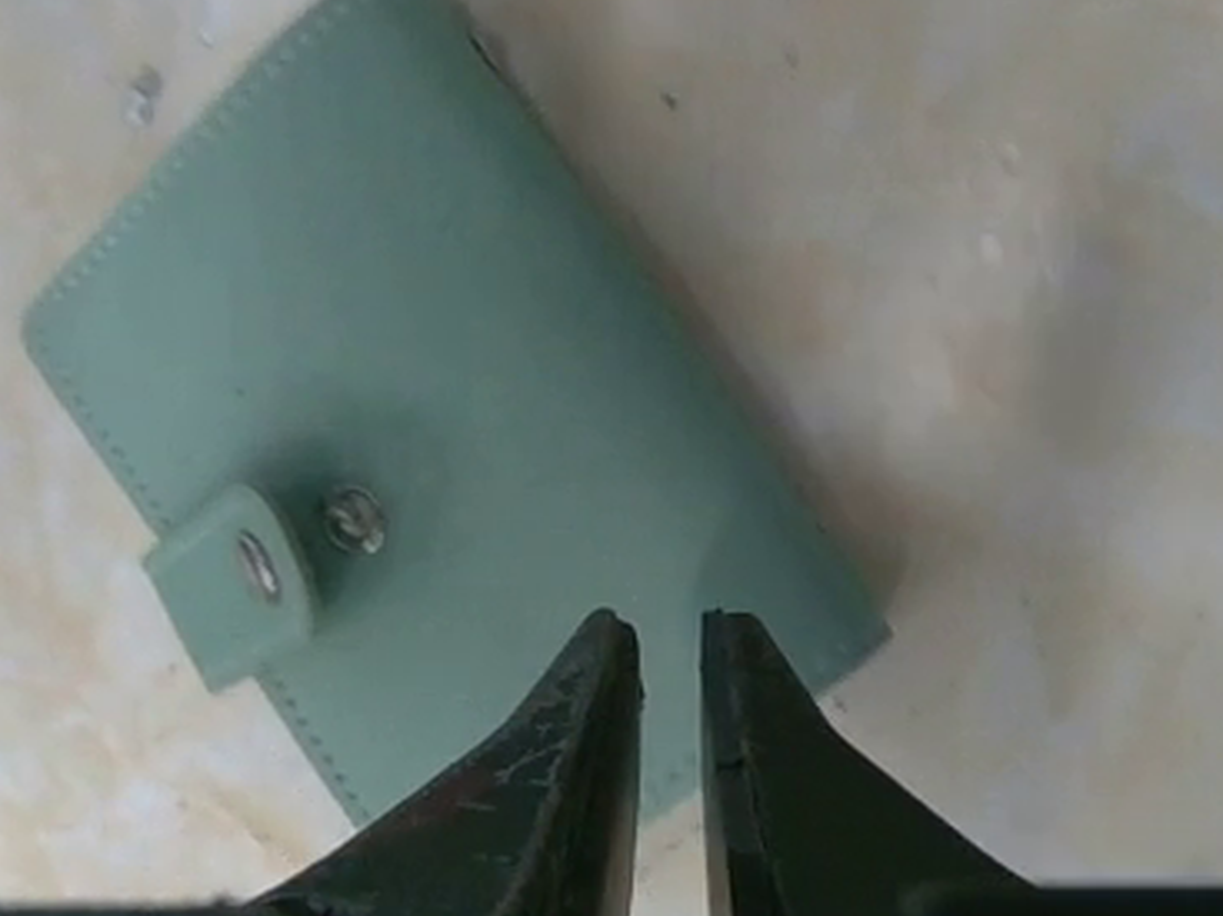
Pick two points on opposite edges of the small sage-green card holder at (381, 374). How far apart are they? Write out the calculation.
Real size ≈ 7.5 cm
Opposite edges: (178, 627), (655, 290)
Size in pixels = sqrt((655 - 178)^2 + (627 - 290)^2) = 584 px
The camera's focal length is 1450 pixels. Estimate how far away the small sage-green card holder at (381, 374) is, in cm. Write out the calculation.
Depth = focal length * real size / size in pixels = 1450 * 7.5 / 584 = 18.6 cm
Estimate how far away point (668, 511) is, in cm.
17.8
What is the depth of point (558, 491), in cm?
17.9
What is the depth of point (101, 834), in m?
0.231
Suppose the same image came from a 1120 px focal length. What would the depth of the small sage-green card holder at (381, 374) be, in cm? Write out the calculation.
Depth = focal length * real size / size in pixels = 1120 * 7.5 / 584 = 14.4 cm
